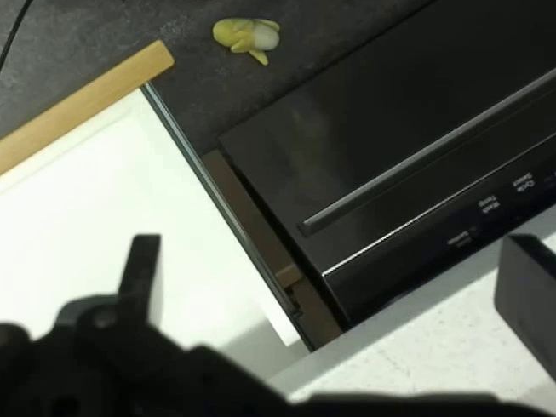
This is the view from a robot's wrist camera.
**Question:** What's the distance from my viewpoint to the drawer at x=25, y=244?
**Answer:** 51.1 cm

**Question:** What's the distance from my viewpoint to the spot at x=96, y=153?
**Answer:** 50.3 cm

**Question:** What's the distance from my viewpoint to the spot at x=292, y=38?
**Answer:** 119.2 cm

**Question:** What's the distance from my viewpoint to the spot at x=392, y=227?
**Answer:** 50.2 cm

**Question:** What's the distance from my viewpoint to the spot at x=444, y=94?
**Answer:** 70.0 cm

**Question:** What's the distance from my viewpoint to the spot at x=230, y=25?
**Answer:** 113.1 cm

